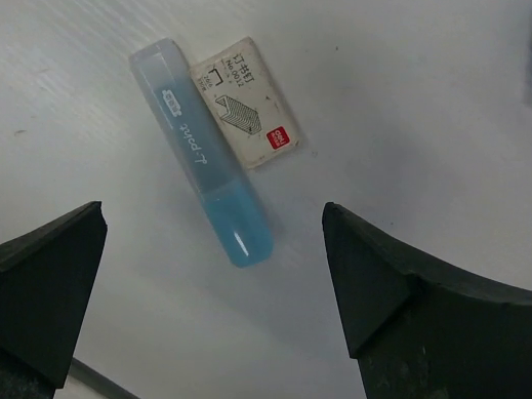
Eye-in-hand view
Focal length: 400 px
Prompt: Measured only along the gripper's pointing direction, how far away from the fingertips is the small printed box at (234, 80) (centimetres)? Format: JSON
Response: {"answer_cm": 5.8}

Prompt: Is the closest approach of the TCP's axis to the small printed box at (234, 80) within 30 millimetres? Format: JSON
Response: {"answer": true}

